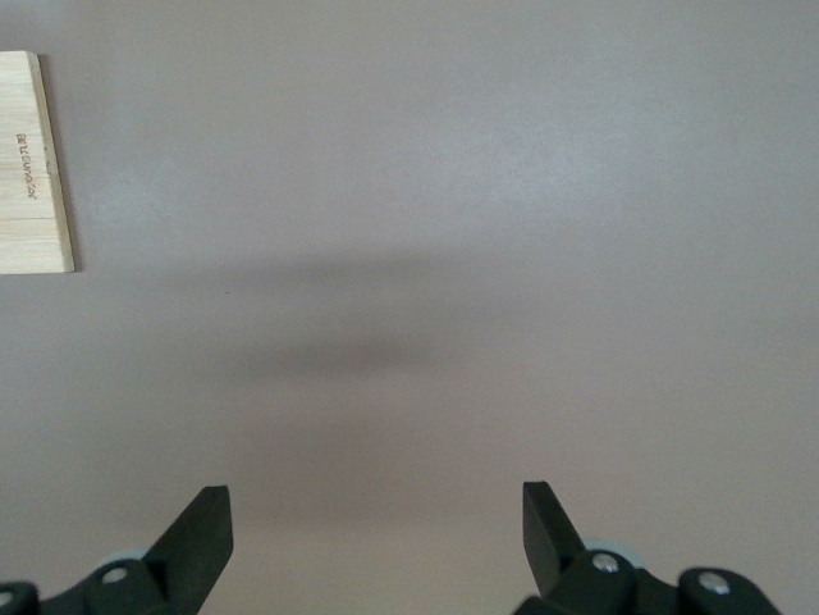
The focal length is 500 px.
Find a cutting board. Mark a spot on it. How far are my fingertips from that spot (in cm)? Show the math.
Where the fingertips would meet: pixel (380, 490), depth: about 16.4 cm
Cutting board: pixel (35, 246), depth: about 56.6 cm
Ahead = object depth - fingertip depth = 56.6 - 16.4 = 40.2 cm
Right of the fingertips: about -42.5 cm
Down from the fingertips: about -13.2 cm
Straight-line distance = sqrt(ahead^2 + right^2 + down^2) = sqrt(40.2^2 + (-42.5)^2 + (-13.2)^2) = 60.0 cm
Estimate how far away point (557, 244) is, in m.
0.54
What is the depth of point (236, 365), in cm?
60.0
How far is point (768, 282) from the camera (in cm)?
52.4
